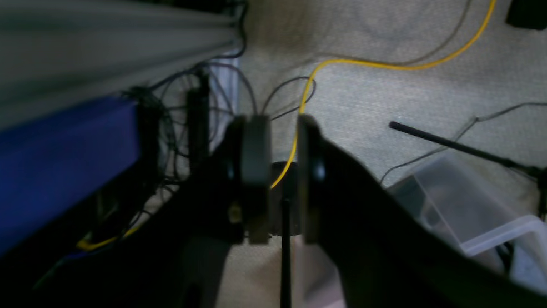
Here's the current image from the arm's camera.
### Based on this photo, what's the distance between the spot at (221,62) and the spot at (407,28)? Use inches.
15.5 in

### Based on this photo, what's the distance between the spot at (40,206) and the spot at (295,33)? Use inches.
23.2 in

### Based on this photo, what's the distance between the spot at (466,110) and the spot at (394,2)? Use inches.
11.7 in

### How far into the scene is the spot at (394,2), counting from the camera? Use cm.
60.8 cm

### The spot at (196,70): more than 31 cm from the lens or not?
yes

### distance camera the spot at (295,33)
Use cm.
63.9 cm

